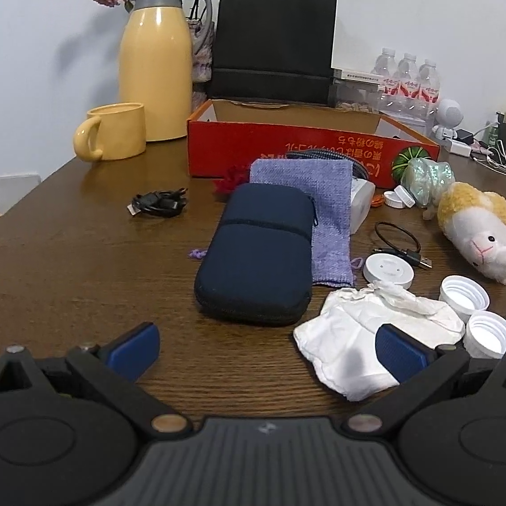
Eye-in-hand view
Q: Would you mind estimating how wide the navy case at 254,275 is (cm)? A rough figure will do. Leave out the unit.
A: 7
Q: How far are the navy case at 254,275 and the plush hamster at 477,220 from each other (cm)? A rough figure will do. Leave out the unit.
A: 21
